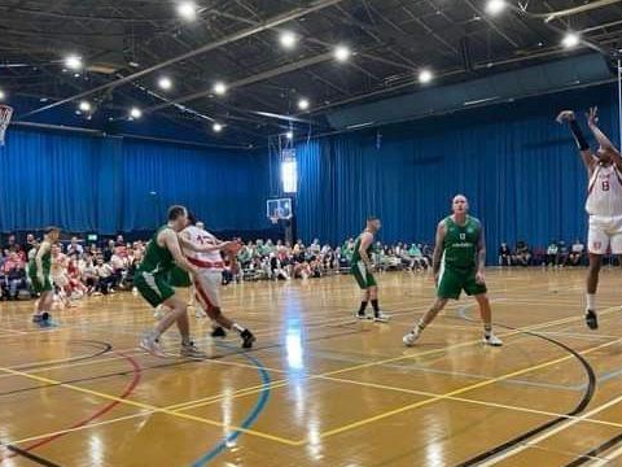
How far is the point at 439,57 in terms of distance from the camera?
2876 cm

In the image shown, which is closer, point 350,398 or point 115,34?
point 350,398

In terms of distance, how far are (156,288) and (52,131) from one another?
26494 mm

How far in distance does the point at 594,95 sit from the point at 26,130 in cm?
2582

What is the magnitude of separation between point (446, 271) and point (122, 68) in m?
22.5

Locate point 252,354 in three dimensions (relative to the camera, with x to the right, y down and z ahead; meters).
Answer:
(-0.74, 1.53, 8.49)

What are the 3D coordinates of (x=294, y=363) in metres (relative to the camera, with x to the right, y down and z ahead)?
(-0.19, 1.49, 7.71)

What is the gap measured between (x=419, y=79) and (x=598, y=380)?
25138 millimetres

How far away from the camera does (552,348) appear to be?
8169 mm

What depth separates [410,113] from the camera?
33.7 meters

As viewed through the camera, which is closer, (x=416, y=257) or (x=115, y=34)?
(x=115, y=34)

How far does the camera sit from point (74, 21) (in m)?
21.8

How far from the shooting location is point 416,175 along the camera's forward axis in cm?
3682

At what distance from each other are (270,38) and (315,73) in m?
5.71

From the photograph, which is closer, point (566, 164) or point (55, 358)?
point (55, 358)

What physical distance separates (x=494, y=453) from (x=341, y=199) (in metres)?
35.6

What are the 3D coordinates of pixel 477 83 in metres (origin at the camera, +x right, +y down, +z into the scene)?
(7.52, -6.77, 30.64)

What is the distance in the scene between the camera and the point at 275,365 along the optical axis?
7.65 m

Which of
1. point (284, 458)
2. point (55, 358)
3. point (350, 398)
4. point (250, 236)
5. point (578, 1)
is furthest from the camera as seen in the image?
point (250, 236)

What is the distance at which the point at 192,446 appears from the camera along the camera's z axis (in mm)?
4499

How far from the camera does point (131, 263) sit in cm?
2413

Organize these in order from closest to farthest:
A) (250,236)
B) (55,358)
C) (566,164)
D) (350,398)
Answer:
(350,398)
(55,358)
(566,164)
(250,236)

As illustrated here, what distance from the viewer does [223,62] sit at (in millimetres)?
28268
